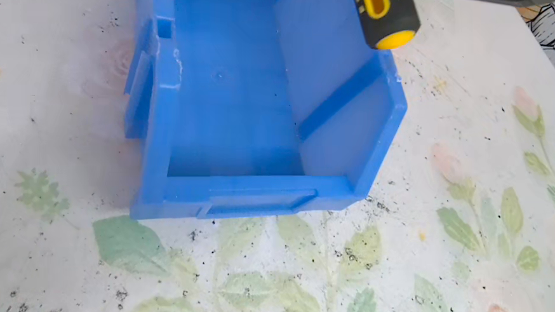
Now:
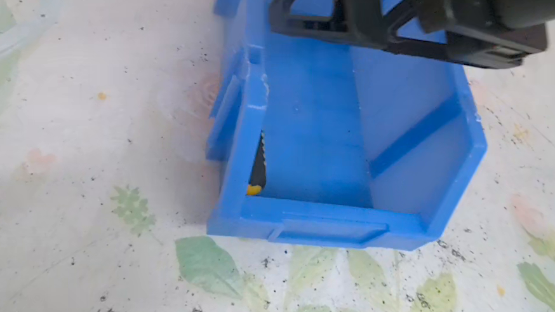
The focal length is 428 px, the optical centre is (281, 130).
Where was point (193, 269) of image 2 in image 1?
[114, 250]
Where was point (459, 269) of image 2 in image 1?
[384, 220]
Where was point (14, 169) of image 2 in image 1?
out of view
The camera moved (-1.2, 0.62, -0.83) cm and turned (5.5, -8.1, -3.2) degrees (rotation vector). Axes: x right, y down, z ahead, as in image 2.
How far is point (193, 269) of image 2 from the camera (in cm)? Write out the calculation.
Match in image 1: (114, 250)
Lens distortion: small, but non-square pixels can throw off triangulation
Depth by eye ~ 26.9 cm
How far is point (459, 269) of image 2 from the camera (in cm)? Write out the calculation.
Match in image 1: (384, 220)
Lens distortion: small, but non-square pixels can throw off triangulation
Depth by eye ~ 33.4 cm
